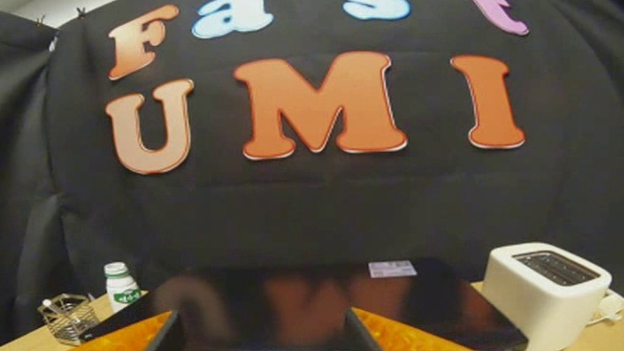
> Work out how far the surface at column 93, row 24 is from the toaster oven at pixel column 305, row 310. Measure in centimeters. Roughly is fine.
108 cm.
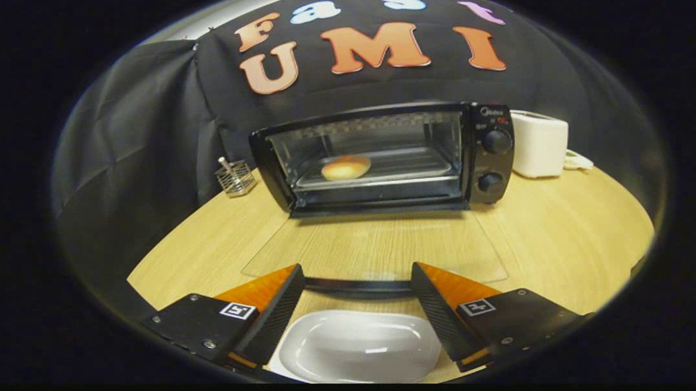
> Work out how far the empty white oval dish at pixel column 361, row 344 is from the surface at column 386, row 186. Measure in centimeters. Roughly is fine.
26 cm.
